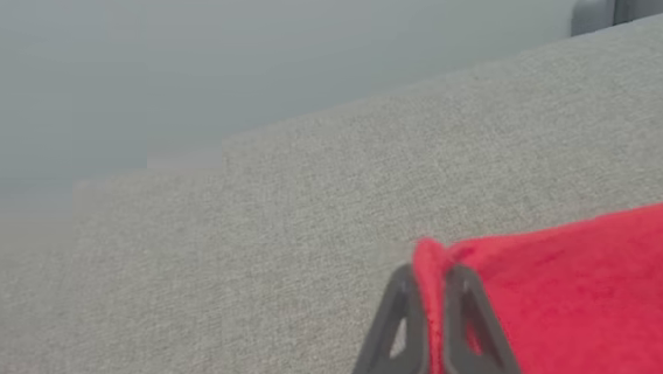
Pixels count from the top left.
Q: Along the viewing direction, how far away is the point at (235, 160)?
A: 30.4 cm
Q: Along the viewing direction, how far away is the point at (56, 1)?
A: 50.3 cm
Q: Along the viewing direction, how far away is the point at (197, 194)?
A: 28.6 cm
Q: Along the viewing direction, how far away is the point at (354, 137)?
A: 28.5 cm
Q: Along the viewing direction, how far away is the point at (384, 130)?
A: 28.0 cm
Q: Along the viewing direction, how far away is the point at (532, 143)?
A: 23.5 cm
